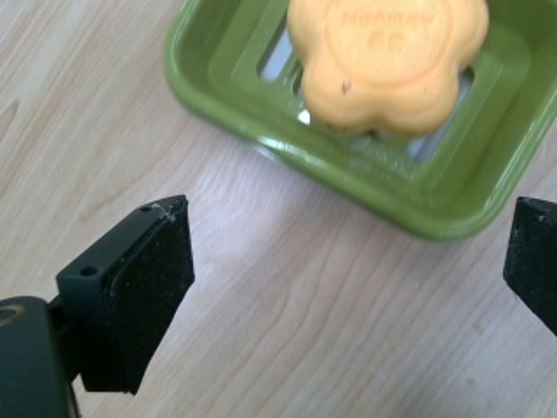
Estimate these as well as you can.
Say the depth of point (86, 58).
17.5 cm
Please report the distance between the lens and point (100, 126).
17.5 cm
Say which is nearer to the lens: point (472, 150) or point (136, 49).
point (472, 150)
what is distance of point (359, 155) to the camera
14.6 cm
